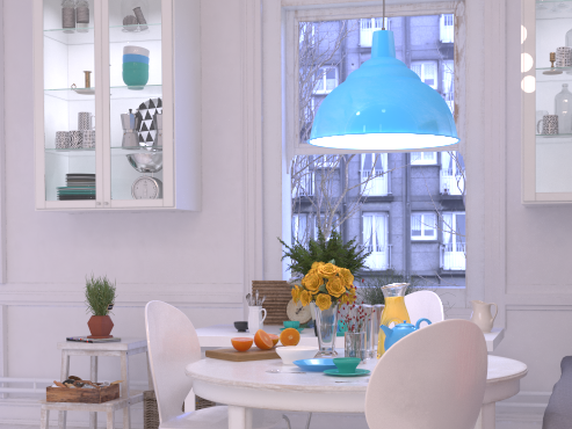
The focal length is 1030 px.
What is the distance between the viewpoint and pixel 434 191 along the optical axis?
8.84 meters

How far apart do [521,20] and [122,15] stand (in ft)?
6.87

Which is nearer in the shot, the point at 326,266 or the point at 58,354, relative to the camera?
the point at 326,266

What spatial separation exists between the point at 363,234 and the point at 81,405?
425cm

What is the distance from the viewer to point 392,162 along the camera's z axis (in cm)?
895

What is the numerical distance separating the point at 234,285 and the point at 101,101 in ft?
4.05

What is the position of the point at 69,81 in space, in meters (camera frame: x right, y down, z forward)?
(-1.17, -0.71, 5.66)

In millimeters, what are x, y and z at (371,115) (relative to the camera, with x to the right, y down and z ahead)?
(297, -341, 3561)

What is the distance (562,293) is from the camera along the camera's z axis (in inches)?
208

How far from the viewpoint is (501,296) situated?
5.38 m

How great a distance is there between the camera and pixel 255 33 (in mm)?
5802

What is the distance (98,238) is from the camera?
19.8 ft

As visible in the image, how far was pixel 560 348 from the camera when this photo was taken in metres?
5.29

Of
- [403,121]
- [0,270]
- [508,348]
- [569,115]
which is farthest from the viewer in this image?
[0,270]

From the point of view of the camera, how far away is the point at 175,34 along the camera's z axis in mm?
5531

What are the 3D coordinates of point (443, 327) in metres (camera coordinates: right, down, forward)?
(0.38, 0.27, 2.46)

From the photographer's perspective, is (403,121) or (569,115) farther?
(569,115)

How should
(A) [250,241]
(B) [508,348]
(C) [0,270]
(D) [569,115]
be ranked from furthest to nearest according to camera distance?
(C) [0,270], (A) [250,241], (B) [508,348], (D) [569,115]

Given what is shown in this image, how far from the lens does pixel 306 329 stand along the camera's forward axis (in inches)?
199

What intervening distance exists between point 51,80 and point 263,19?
3.97ft

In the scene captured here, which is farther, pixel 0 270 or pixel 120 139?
pixel 0 270

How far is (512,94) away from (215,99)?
5.40 feet

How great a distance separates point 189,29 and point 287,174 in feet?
3.14
